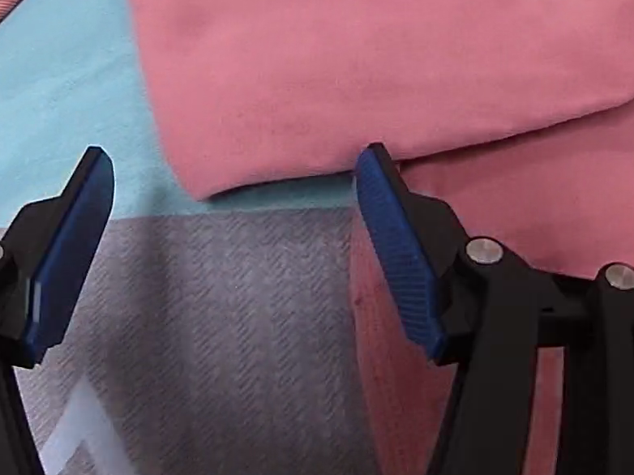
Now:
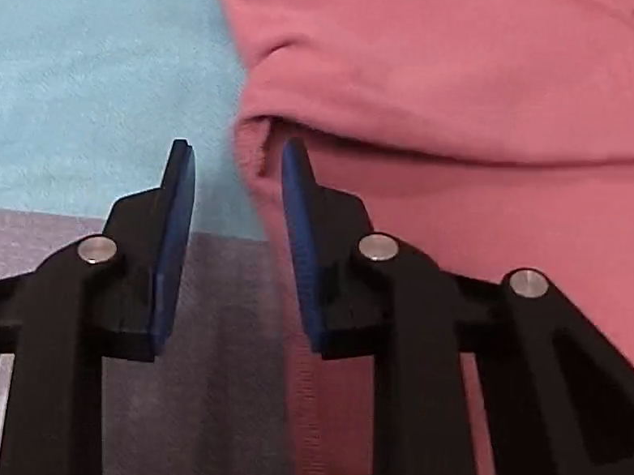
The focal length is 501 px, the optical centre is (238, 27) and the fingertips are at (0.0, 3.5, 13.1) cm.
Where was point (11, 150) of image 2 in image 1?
[50, 165]
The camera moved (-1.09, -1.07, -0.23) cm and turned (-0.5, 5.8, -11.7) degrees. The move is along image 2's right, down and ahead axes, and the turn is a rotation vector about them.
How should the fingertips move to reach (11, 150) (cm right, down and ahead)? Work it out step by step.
Same point in image 1: (50, 165)
Lens distortion: too large to triangulate
Estimated depth: about 14.6 cm
Right of the camera: about -7.3 cm
Down from the camera: about 4.0 cm
Offset = (right, down, depth) - fingertips = (-7.3, 4.0, 14.6) - (0.0, 3.5, 13.1) = (-7.3, 0.5, 1.5) cm
Between the fingers? no
